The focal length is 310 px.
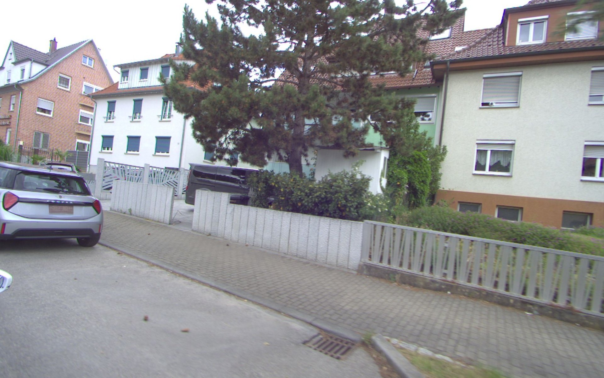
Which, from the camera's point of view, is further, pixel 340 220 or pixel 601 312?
pixel 340 220

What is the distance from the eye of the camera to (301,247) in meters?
7.23

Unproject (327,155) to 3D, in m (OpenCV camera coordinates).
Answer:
(0.71, -1.18, 9.09)

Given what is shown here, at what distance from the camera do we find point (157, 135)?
2344 centimetres

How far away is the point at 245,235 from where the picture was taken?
8.08 m

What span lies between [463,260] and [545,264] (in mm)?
1873

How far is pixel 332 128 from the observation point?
8354 mm

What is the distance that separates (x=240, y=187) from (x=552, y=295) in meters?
10.2

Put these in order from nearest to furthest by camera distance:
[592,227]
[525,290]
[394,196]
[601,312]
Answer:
[601,312] → [525,290] → [394,196] → [592,227]

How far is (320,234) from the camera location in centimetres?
701

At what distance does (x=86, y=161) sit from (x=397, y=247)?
30204 millimetres

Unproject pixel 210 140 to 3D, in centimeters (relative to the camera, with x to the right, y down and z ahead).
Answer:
(-272, -162, 913)

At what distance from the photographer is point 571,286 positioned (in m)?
5.07

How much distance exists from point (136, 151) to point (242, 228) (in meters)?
20.6

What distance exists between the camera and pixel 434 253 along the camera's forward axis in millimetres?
6532

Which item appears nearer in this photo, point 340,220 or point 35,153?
point 340,220

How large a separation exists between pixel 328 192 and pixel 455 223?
3.22 metres

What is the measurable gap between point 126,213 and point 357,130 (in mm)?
8256

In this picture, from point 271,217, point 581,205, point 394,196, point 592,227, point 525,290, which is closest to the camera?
point 525,290

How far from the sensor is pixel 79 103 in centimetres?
3255

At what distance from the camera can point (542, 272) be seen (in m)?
5.00

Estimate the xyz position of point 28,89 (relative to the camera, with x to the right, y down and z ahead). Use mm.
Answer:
(-25635, -9661, 28950)

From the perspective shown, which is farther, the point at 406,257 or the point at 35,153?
the point at 35,153
